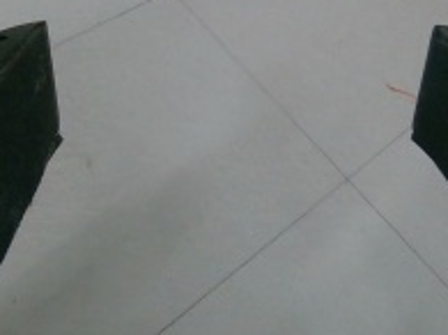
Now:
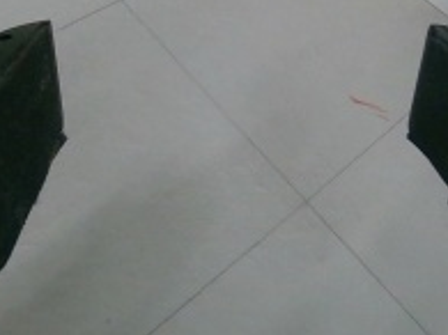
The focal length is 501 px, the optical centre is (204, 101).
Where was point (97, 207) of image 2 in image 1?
[157, 179]
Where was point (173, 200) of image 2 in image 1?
[226, 175]
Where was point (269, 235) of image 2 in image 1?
[314, 208]
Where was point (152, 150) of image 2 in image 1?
[205, 129]
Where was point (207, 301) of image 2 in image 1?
[260, 266]
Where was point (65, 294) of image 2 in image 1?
[131, 256]
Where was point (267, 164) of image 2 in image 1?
[311, 144]
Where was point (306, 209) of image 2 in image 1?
[348, 187]
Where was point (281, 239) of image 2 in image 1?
[325, 213]
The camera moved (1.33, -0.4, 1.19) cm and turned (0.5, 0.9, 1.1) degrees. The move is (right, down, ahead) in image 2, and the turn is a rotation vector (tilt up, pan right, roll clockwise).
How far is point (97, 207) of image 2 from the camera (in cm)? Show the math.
In image 1: (157, 179)
Lens distortion: small
With the camera's turn undone = (157, 179) rotated by (-0.5, -0.9, -1.1) degrees = (151, 185)
Shift in x = 151 - 97 = 54 px
Pixels from centre = 151 - 204 = -53 px
Depth = (focal length * move right - pixels from centre * move ahead) / shift = (501 * 1.33 - (-53) * 1.19) / 54 = (666.33 - (-63.07)) / 54 = 729.4 / 54 = 13.5 cm
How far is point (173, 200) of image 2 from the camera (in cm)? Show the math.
In image 1: (226, 175)
Lens distortion: small
With the camera's turn undone = (226, 175) rotated by (-0.5, -0.9, -1.1) degrees = (220, 179)
Shift in x = 220 - 173 = 47 px
Pixels from centre = 220 - 204 = 16 px
Depth = (focal length * move right - pixels from centre * move ahead) / shift = (501 * 1.33 - 16 * 1.19) / 47 = (666.33 - 19.04) / 47 = 647.29 / 47 = 13.8 cm
